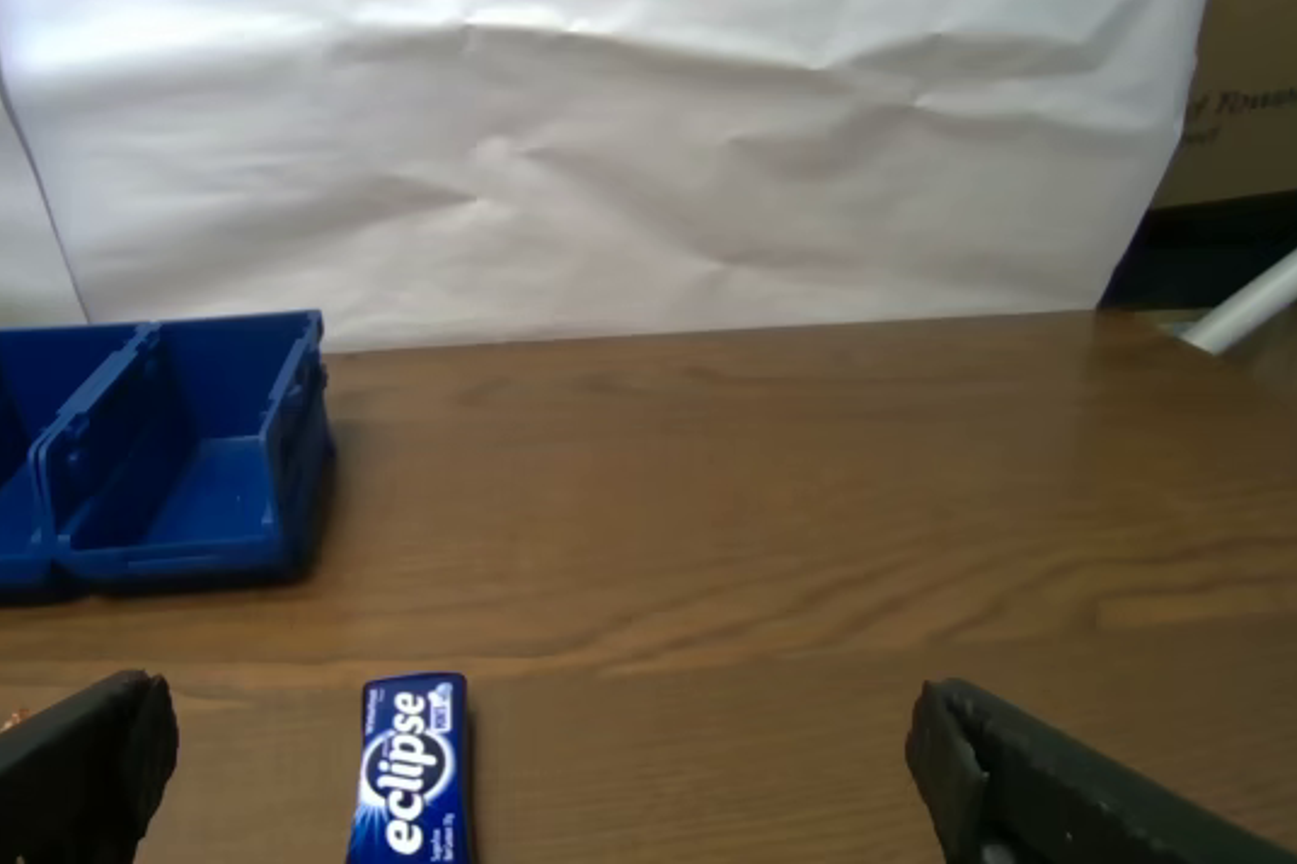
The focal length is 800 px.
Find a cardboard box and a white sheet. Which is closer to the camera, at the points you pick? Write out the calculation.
Cardboard box: at (1257, 102), depth: about 62.2 cm
White sheet: at (579, 160), depth: about 55.4 cm
Comparison: 55.4 < 62.2
Answer: white sheet
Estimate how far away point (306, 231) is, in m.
0.560
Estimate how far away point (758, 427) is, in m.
0.500
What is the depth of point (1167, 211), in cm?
66.5
